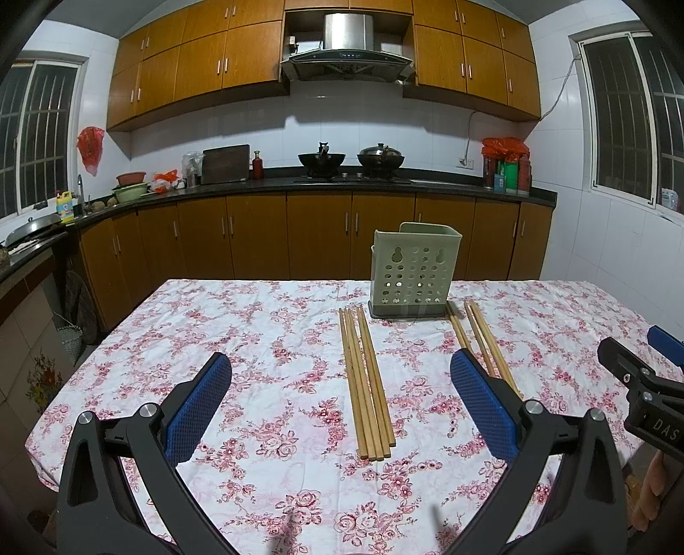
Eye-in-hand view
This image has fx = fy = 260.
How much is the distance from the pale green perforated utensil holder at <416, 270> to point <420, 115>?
~1.95 m

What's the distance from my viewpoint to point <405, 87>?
~1.58 m

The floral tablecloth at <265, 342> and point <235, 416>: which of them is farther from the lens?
the floral tablecloth at <265, 342>

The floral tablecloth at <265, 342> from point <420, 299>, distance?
~0.25 m

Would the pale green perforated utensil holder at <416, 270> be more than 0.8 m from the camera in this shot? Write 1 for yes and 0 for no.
0

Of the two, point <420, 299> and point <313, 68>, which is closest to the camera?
point <420, 299>

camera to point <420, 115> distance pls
~1.76 m

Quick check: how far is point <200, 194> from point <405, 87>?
~1.66 m

